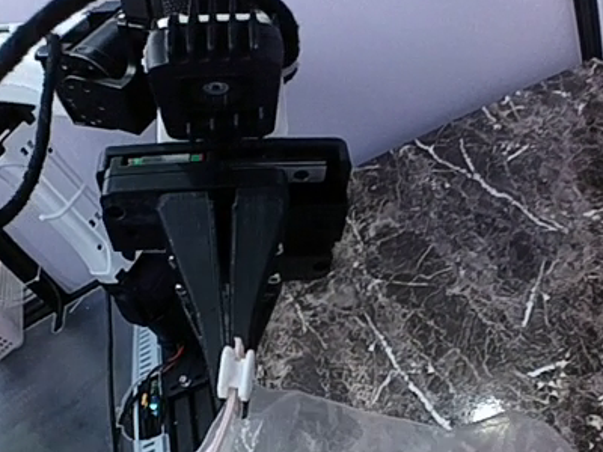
Find the depth of pixel <101, 386>. Tell me briefly. -> Pixel <101, 386> has a depth from the camera of 0.643 meters.
Tell me the distance between the camera and pixel <207, 89>. Answer in a sentence. -> The estimated depth of pixel <207, 89> from the camera is 0.136 meters.
Quick one: pixel <143, 244> or pixel <270, 241>, which is farther out from the camera? Answer in a sentence. -> Of the pair pixel <270, 241> and pixel <143, 244>, the one farther out is pixel <143, 244>.
Find the depth of pixel <162, 184>. Tell me briefly. -> In camera coordinates, pixel <162, 184> has a depth of 0.186 meters.
how far pixel <216, 222> from pixel <143, 244>
Tell me briefly. -> The estimated distance from pixel <143, 244> to pixel <216, 222> is 0.054 meters.
Which is more close to camera, pixel <216, 222> or pixel <223, 50>? Answer in a sentence. -> The nearer to the camera, of pixel <216, 222> and pixel <223, 50>, is pixel <223, 50>.
